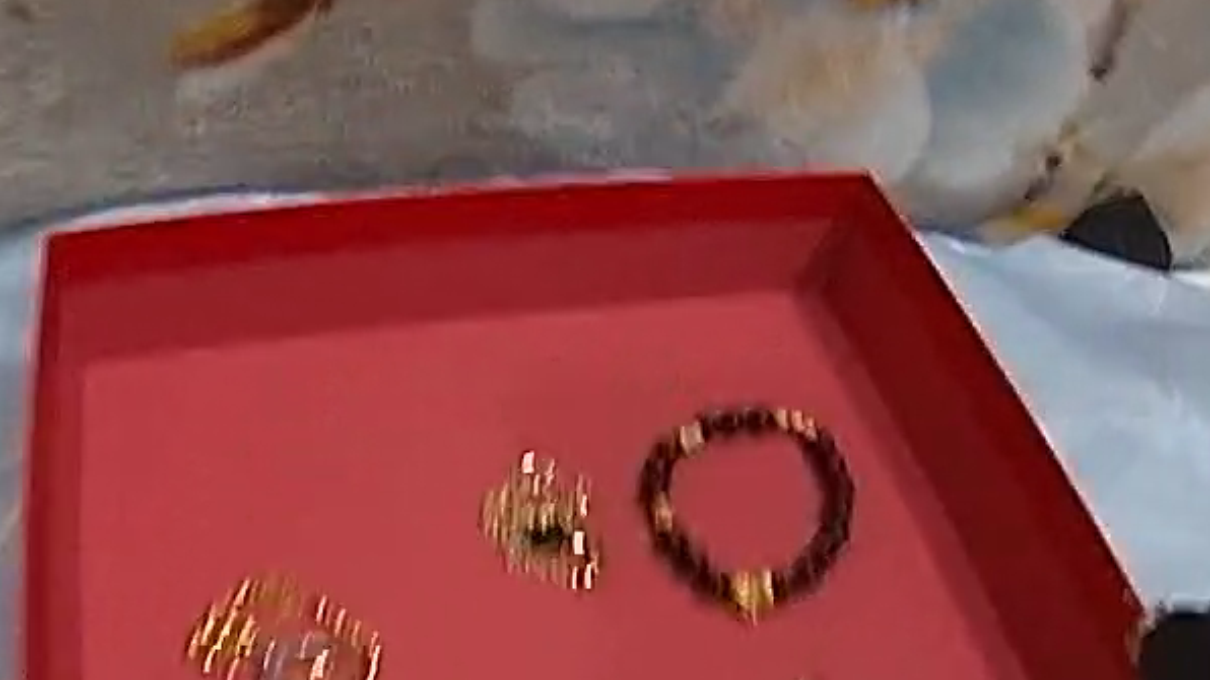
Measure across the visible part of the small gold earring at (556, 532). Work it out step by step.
Physical span ≈ 3.7 cm
Edges: (499, 481), (600, 572)
Apparent span = √((600 − 499)² + (572 − 481)²) = 136 px
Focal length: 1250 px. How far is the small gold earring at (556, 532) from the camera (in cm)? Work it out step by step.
Depth = focal length × physical span / apparent span = 1250 × 3.7 / 136 = 34.0 cm
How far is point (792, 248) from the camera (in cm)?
38.1
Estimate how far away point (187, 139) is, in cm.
37.9
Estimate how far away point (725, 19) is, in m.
0.374
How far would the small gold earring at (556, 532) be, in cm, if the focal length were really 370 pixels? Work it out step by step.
Depth = focal length × physical span / apparent span = 370 × 3.7 / 136 = 10.1 cm
